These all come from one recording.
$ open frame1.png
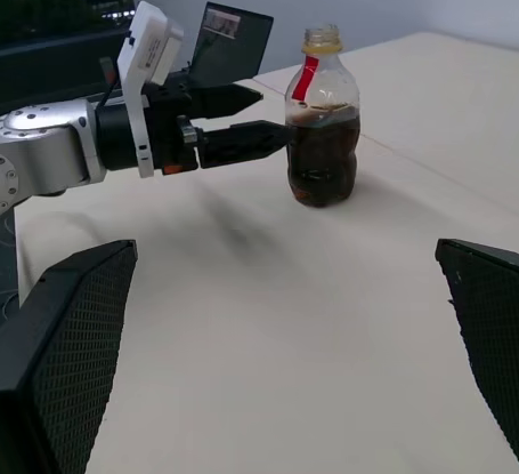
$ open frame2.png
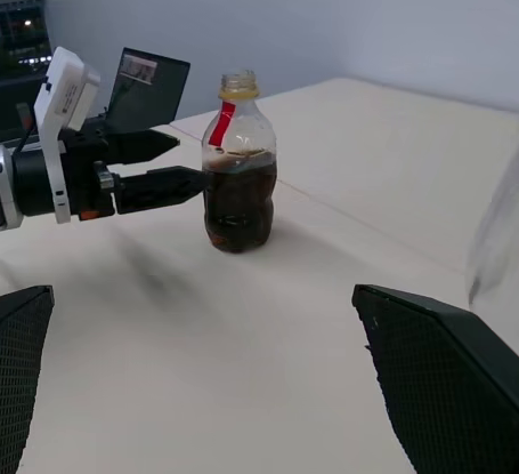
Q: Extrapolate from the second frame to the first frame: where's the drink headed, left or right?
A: right
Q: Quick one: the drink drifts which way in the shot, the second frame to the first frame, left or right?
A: right
